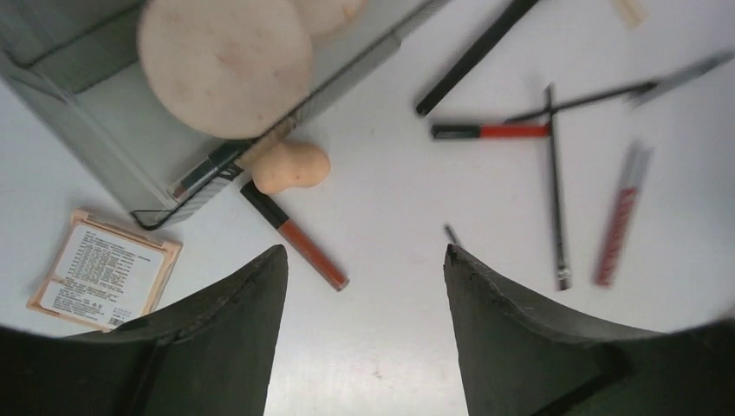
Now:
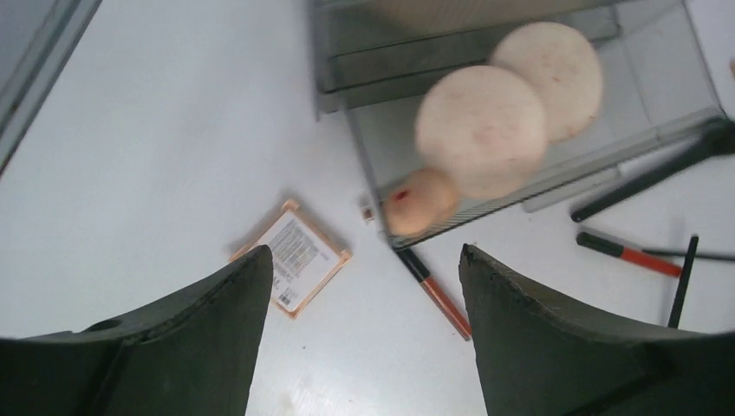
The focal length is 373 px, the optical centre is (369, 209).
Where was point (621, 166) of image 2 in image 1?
[455, 37]
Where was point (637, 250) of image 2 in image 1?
[497, 124]
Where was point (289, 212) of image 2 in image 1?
[79, 225]
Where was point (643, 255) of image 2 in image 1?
[505, 126]
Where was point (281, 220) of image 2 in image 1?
[74, 237]
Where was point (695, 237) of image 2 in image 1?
[549, 88]
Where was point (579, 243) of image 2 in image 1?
[434, 138]
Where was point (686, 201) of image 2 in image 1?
[536, 52]
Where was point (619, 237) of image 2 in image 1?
[473, 116]
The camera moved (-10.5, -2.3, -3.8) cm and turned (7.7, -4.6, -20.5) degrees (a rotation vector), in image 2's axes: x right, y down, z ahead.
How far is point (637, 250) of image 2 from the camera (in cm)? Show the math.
In image 1: (497, 124)
Lens distortion: small
With the camera's turn undone = (497, 124) rotated by (-7.7, 4.6, 20.5) degrees = (542, 229)
Parallax in x = 542 - 637 = -95 px
Pixels from centre = 542 - 369 = 173 px
Depth = (focal length · move right - pixels from centre · move ahead) / parallax = (373 · (-10.5) - 173 · (-3.8)) / (-95) = (-3916.5 - (-657.4)) / (-95) = -3259.1 / (-95) = 34.3 cm
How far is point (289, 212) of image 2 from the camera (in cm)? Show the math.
In image 1: (79, 225)
Lens distortion: small
With the camera's turn undone = (79, 225) rotated by (-7.7, 4.6, 20.5) degrees = (128, 180)
Parallax in x = 128 - 289 = -161 px
Pixels from centre = 128 - 369 = -241 px
Depth = (focal length · move right - pixels from centre · move ahead) / parallax = (373 · (-10.5) - (-241) · (-3.8)) / (-161) = (-3916.5 - 915.8) / (-161) = -4832.3 / (-161) = 30.0 cm
